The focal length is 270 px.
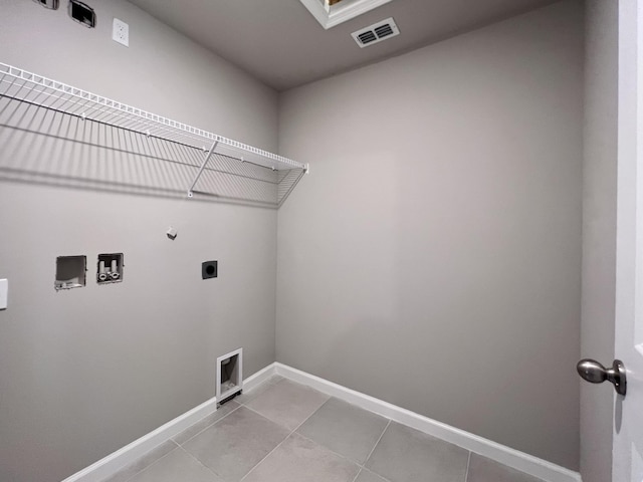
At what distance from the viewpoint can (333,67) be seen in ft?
6.58

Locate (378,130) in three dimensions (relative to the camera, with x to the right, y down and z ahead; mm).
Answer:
(402, -785, 1903)

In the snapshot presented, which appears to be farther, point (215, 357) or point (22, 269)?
point (215, 357)

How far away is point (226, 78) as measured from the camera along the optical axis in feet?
6.38

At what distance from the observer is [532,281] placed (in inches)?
56.4

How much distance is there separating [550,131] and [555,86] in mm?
221

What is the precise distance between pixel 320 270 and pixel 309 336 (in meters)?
0.57

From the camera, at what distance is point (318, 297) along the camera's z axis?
2184 mm

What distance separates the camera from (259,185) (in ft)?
7.36

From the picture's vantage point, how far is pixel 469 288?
5.24 feet

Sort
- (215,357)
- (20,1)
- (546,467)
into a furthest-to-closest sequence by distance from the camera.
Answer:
(215,357) > (546,467) > (20,1)

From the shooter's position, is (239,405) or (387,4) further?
(239,405)

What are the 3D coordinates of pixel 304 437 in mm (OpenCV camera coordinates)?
(-102, 1213, 1661)

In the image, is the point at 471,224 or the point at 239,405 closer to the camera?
the point at 471,224

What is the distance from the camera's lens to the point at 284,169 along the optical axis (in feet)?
7.74

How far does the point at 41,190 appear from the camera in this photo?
118 cm

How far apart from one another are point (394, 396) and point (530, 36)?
7.47 ft

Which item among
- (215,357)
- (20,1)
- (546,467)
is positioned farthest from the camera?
(215,357)

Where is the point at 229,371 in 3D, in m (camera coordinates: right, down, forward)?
(-0.72, 1.02, 2.12)

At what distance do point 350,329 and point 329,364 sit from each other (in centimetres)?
36

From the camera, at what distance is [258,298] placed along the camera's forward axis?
7.39 ft

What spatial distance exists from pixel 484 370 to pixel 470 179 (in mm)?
1112

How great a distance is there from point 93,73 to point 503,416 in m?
2.80
